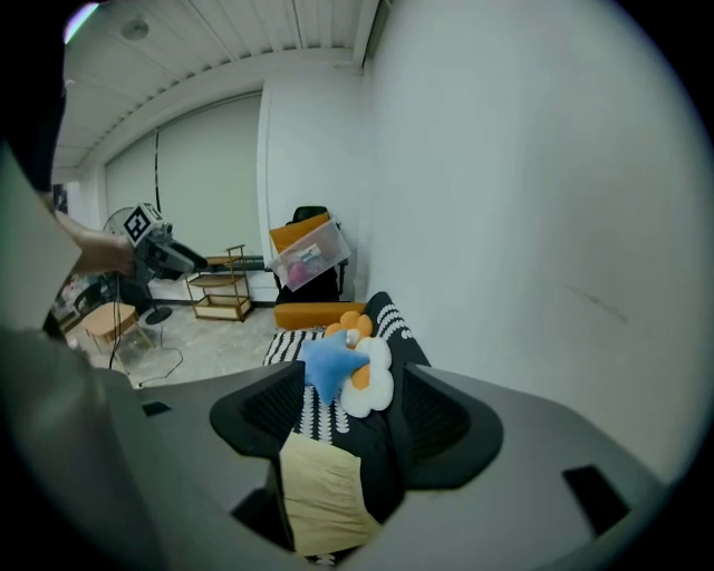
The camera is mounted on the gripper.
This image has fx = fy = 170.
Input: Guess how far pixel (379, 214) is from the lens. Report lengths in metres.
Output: About 1.079 metres from the camera.
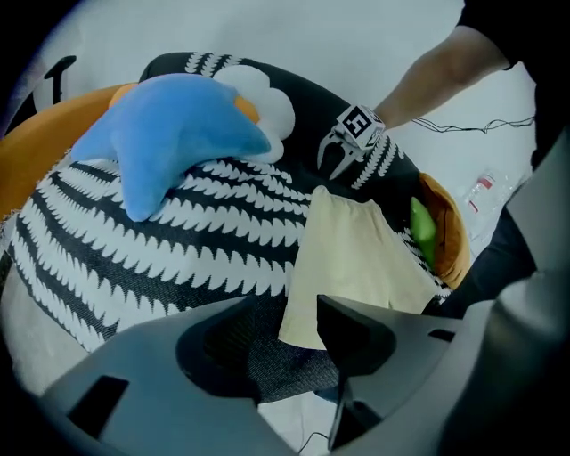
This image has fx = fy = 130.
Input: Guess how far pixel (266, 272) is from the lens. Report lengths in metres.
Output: About 0.148 metres from the camera.
